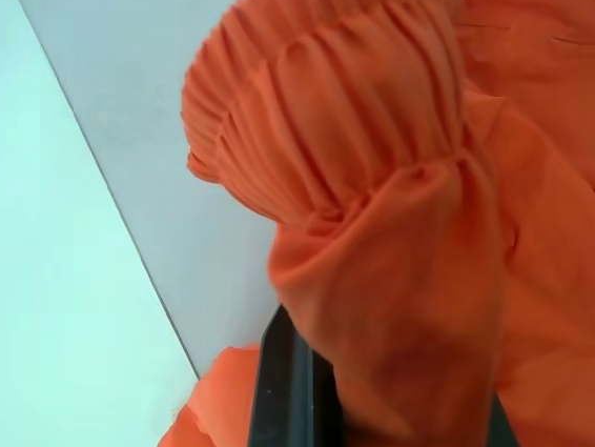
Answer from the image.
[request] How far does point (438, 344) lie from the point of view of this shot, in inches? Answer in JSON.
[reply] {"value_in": 2.6}
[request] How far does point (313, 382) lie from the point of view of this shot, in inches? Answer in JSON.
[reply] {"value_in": 2.6}
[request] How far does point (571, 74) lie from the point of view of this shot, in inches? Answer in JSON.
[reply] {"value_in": 6.0}
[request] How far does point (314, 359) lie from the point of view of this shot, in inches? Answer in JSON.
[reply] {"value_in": 2.7}
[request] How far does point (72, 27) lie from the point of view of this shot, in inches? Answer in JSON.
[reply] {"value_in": 13.4}
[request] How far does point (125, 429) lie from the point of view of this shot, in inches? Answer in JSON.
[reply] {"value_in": 12.2}
